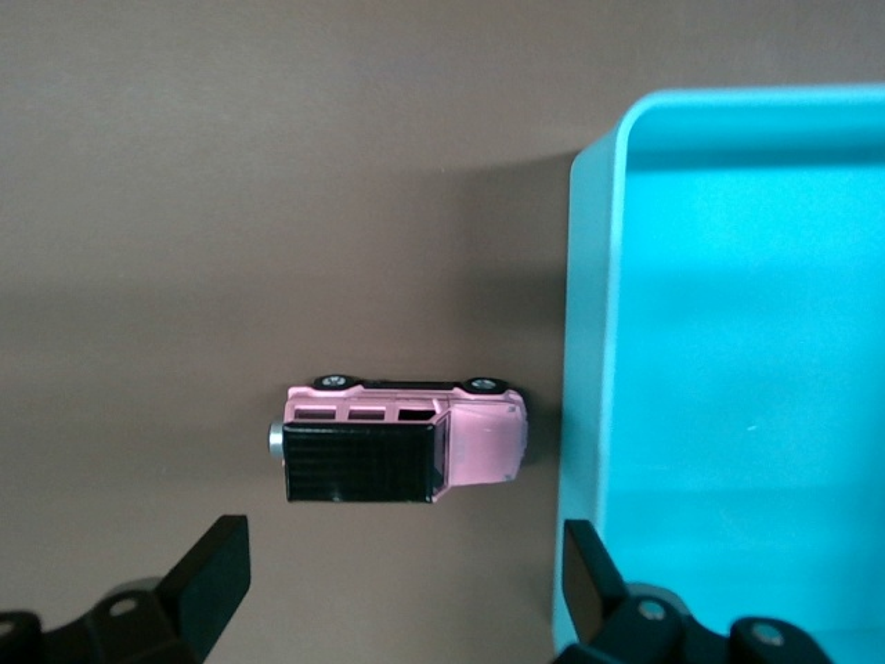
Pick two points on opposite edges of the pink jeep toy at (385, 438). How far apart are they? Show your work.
Real span ≈ 13.1 cm
Opposite edges: (268, 438), (526, 438)
Span in the image = 526 - 268 = 258 px
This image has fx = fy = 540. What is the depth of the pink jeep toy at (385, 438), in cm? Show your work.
Depth = focal length * real span / span in the image = 540 * 13.1 / 258 = 27.4 cm
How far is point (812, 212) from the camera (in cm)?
27.8
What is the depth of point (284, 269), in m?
0.280
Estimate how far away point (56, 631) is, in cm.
10.6
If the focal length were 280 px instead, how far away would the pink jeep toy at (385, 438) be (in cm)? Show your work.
Depth = focal length * real span / span in the image = 280 * 13.1 / 258 = 14.2 cm
